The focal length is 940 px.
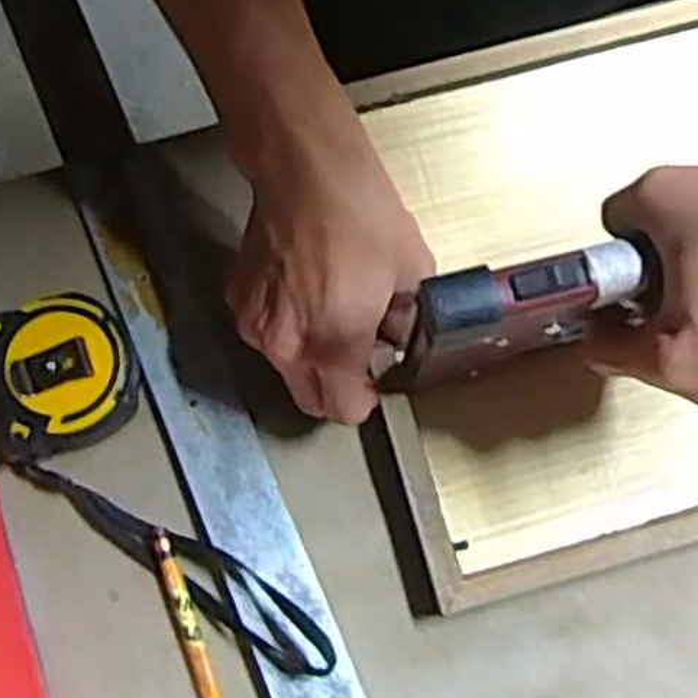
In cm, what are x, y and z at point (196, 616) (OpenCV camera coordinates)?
(-6.9, 12.0, 41.7)

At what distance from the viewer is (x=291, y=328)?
1.233 feet

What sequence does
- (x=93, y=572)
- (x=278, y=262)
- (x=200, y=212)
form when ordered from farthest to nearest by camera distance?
(x=200, y=212)
(x=93, y=572)
(x=278, y=262)

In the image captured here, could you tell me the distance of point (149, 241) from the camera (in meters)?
0.460

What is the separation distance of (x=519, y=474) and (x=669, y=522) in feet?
0.232

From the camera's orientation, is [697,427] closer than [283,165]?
No

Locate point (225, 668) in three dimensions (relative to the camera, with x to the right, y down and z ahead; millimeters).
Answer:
(-56, 143, 416)

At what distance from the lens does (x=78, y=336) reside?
41.5 centimetres

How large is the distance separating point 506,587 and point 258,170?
0.698ft

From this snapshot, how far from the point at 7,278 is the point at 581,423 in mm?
287

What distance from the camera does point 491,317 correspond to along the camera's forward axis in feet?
1.049

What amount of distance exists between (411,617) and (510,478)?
3.10 inches

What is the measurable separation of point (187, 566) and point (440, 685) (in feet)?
0.418

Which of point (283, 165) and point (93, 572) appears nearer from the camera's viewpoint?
point (283, 165)

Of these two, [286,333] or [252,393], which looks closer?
[286,333]

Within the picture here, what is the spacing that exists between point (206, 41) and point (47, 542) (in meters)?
0.233

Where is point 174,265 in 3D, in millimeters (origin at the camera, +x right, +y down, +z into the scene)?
(-86, -41, 459)

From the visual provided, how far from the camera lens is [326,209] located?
359 millimetres

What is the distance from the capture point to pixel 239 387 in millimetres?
443

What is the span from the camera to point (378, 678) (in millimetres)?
422

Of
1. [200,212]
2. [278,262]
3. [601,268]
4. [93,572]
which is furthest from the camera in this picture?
[200,212]

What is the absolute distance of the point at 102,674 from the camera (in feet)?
1.361

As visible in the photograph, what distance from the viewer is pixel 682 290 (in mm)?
319
